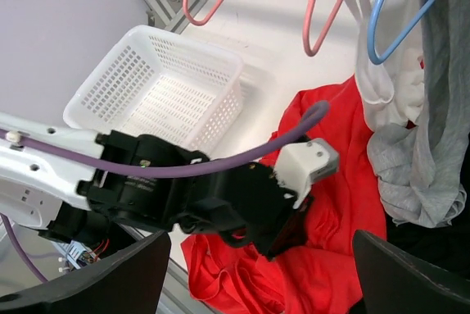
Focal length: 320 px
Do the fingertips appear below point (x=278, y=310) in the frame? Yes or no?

no

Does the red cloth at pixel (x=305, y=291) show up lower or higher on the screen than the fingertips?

lower

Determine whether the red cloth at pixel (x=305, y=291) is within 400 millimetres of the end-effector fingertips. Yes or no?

yes

